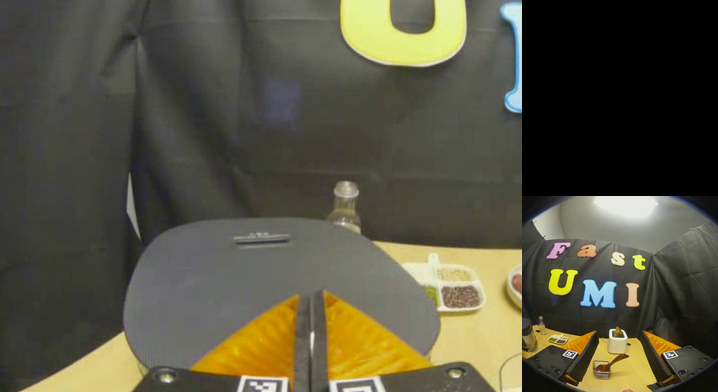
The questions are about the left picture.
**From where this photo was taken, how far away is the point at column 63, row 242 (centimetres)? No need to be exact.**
About 71 centimetres.

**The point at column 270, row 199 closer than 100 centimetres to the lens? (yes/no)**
Yes.

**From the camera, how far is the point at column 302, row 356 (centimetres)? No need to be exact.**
About 11 centimetres.

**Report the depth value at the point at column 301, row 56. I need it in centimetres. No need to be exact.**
About 68 centimetres.

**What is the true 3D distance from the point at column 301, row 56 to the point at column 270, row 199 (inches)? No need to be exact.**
About 16 inches.

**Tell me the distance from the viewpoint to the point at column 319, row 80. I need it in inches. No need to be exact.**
About 27 inches.

